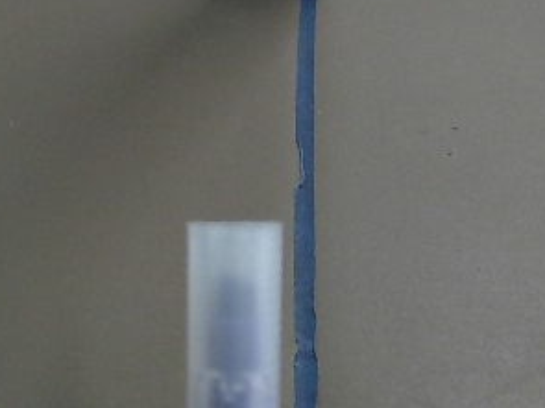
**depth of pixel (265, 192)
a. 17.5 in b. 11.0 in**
a.

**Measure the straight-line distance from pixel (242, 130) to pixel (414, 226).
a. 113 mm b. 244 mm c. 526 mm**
a.

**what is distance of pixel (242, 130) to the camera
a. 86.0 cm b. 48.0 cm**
b.

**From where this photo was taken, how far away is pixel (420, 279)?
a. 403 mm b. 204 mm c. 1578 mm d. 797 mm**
a.

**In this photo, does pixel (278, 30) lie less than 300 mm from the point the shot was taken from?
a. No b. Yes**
a.

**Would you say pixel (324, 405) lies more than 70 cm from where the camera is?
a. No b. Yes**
a.

